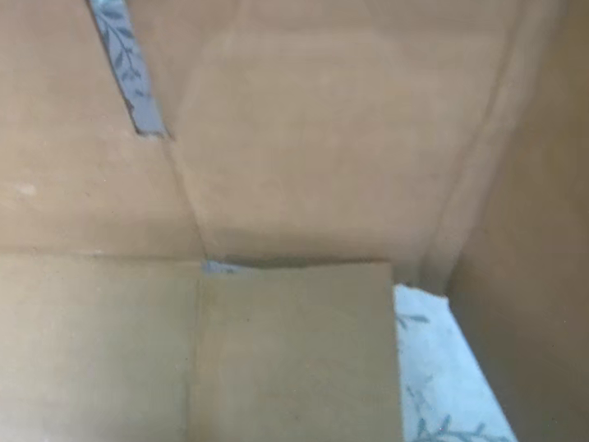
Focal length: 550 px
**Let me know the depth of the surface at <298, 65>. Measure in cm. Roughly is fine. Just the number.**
9

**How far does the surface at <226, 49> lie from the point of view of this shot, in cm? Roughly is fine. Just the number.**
9

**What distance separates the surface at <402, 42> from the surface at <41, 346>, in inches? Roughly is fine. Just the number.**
5

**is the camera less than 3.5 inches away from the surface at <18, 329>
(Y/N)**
N

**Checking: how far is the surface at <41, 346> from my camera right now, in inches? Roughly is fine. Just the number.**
6

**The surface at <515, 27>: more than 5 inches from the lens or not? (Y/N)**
N

